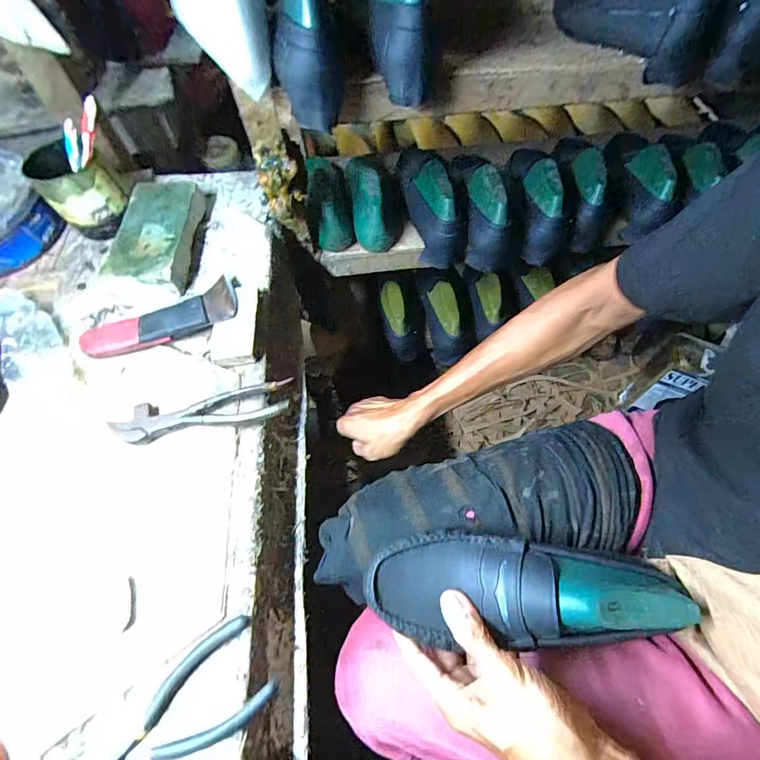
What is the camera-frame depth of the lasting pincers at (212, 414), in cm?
43.0
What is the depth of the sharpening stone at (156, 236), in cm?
55.2
